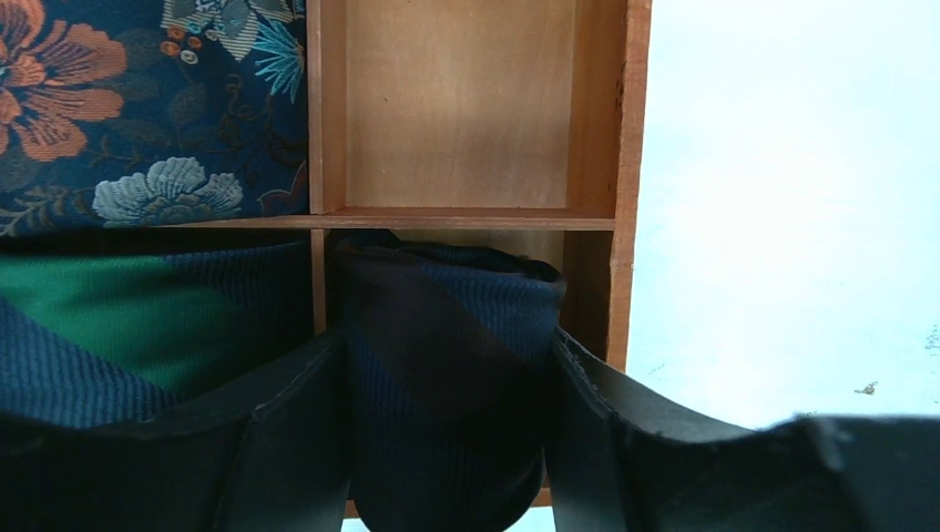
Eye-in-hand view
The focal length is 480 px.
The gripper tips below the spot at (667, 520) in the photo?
no
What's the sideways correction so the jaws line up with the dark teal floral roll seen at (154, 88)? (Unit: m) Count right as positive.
-0.053
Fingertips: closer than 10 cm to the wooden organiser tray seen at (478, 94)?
yes
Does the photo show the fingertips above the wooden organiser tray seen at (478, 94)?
no
